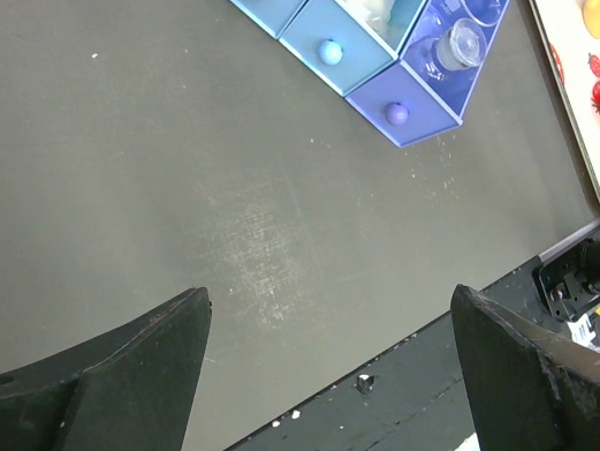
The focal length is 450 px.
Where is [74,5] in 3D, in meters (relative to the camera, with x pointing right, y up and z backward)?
(-0.150, 0.147, -0.311)

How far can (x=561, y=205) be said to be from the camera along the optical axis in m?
0.531

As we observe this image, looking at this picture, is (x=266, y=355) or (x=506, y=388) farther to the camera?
(x=266, y=355)

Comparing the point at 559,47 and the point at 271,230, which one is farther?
the point at 559,47

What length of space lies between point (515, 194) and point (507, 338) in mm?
447

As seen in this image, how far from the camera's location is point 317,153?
0.382m

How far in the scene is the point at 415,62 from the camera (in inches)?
14.90

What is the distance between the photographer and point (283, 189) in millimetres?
363

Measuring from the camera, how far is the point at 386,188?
41.1cm

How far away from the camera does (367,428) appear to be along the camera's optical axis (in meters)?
0.364

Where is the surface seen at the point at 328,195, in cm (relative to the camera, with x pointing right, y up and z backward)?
(2.5, 2.5, -38.2)

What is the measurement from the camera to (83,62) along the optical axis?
1.012 ft

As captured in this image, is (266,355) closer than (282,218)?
Yes

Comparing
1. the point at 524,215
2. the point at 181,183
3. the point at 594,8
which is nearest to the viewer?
the point at 181,183

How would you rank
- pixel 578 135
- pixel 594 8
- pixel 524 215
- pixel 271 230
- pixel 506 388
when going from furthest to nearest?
pixel 594 8 > pixel 578 135 > pixel 524 215 > pixel 271 230 > pixel 506 388

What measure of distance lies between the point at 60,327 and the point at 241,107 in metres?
0.199

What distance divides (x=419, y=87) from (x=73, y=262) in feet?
0.902

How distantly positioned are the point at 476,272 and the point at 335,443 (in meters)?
0.221

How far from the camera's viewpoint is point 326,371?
358 millimetres

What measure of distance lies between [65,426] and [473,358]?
0.099m

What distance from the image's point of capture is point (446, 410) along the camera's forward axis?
40.2 cm

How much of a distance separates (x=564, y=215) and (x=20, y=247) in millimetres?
557

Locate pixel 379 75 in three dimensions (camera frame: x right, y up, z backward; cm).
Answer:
(6.3, 11.8, -35.6)
